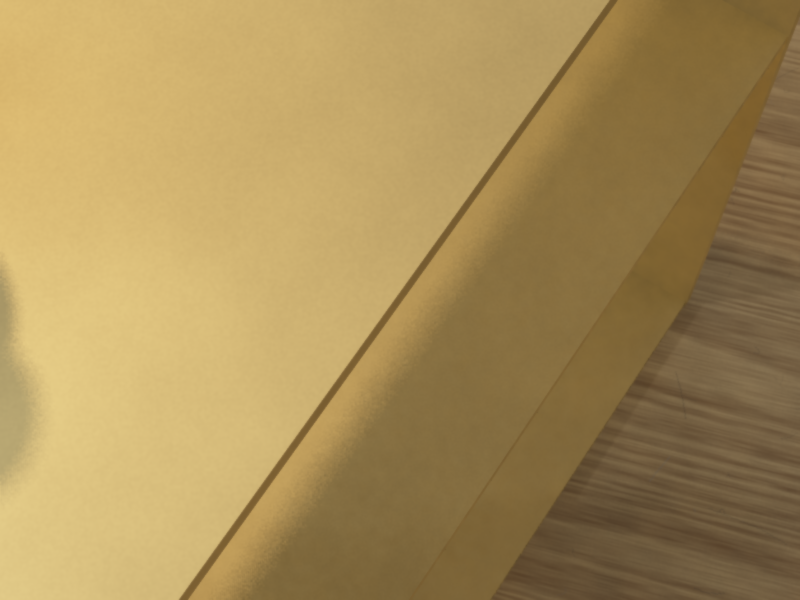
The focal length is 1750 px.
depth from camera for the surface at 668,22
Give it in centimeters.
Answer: Approx. 60.9 cm
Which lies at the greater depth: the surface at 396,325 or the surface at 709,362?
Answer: The surface at 709,362
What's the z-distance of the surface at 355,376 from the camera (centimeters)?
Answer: Approx. 56.3 cm
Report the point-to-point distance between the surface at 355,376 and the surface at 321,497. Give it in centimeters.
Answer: Approx. 4.1 cm
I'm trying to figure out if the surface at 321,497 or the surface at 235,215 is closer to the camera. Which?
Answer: The surface at 235,215
